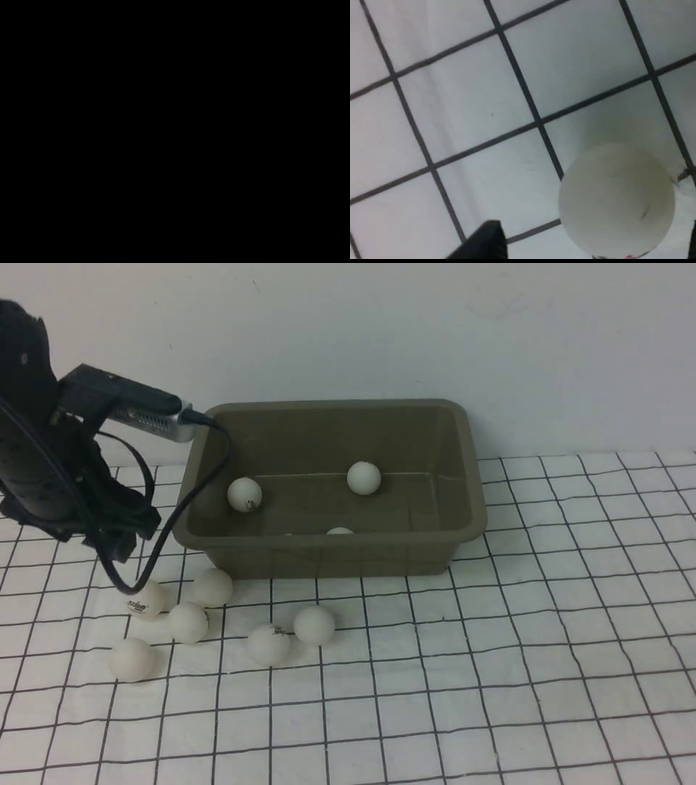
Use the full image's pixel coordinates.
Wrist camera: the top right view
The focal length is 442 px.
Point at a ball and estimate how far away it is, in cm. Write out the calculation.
Pixel: (617, 200)
Endpoints: (601, 144), (636, 258)
Size in the image = √((636 − 601)² + (258 − 144)²) = 119 px
Real size ≈ 3.9 cm
Distance from the camera = focal length × real size / size in the image = 442 × 3.9 / 119 = 14.5 cm
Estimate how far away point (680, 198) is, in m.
0.167
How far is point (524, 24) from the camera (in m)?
0.170
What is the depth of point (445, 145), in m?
0.178
